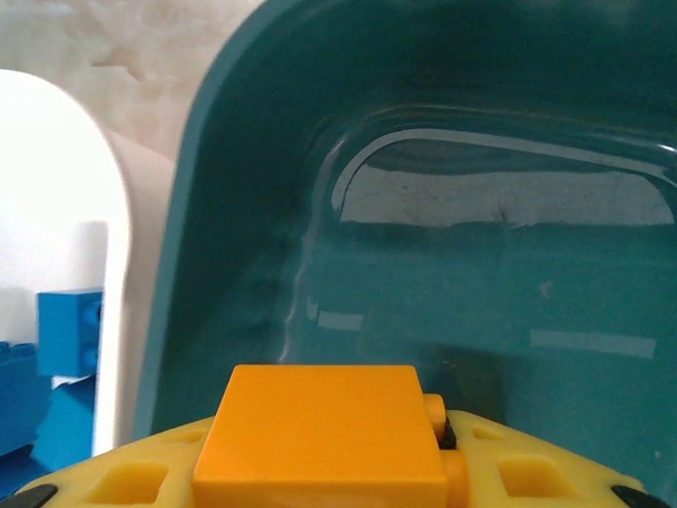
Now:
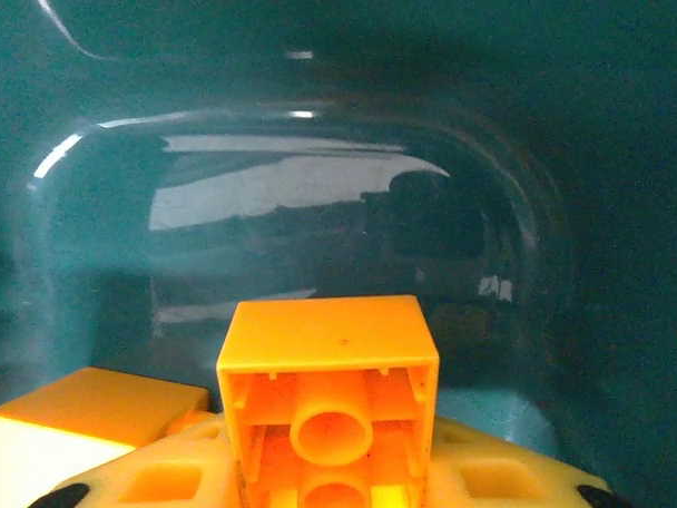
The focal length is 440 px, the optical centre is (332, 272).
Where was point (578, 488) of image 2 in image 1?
on the gripper
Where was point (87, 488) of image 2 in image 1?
on the gripper
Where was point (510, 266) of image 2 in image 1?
out of view
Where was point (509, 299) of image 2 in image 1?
out of view
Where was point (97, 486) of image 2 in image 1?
on the gripper
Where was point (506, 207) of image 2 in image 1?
out of view
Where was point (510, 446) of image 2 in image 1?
on the gripper
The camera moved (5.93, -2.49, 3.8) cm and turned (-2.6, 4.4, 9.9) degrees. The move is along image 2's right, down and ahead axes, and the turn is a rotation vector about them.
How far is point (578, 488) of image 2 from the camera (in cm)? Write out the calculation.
In image 1: it moves with the camera, so can't triangulate
Estimated depth ≈ 6.1 cm
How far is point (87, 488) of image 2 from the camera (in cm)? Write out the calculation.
In image 1: it moves with the camera, so can't triangulate
Estimated depth ≈ 6.2 cm
